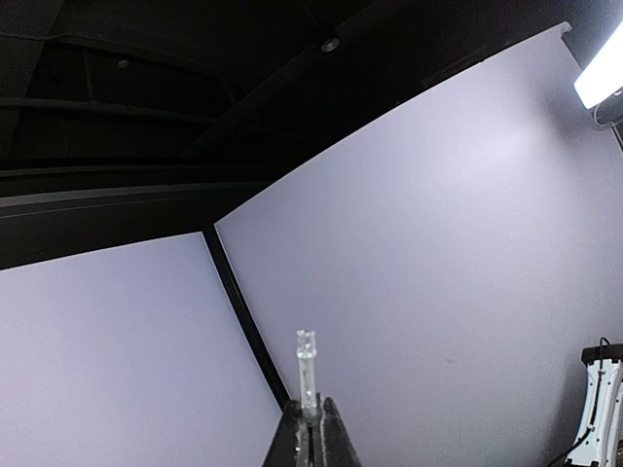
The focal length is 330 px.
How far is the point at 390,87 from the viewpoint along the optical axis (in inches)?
129.31

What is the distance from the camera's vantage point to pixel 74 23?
1359 mm

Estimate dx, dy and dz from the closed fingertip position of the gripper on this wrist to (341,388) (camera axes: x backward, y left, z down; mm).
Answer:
(-728, -99, 354)

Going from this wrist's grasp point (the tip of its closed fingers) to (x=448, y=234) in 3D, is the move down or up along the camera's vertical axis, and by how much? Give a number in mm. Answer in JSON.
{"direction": "up", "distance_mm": 54}

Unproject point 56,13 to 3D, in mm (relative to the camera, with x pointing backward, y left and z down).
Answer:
(-1122, 1268, -1143)

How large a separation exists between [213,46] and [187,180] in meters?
1.590

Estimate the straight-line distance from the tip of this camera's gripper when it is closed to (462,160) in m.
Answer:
0.617

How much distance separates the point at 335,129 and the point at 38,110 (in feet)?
10.209

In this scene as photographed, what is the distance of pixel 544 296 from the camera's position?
1.748ft

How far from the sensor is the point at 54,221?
240.6 cm

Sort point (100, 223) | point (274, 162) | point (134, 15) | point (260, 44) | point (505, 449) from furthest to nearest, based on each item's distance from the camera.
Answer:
point (274, 162)
point (100, 223)
point (260, 44)
point (134, 15)
point (505, 449)

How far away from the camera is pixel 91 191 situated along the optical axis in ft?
8.444

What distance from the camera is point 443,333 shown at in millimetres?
658

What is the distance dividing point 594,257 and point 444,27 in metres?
2.880

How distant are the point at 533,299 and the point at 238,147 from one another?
345.4cm

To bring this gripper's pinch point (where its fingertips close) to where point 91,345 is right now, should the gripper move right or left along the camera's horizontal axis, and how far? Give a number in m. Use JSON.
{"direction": "left", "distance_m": 0.444}

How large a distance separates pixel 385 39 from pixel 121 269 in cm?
278.9

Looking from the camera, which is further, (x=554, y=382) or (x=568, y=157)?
(x=554, y=382)

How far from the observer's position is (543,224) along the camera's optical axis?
520mm

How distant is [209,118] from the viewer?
9.062ft

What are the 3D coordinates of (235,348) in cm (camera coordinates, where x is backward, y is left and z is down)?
(-88.0, 18.9, 31.6)

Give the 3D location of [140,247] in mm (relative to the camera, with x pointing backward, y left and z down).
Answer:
(-771, 407, 32)

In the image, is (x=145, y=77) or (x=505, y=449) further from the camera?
(x=145, y=77)

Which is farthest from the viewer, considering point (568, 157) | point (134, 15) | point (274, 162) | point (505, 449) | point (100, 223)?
point (274, 162)

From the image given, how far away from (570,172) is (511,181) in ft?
0.410

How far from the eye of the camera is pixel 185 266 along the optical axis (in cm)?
86.4

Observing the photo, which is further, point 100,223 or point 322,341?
point 100,223
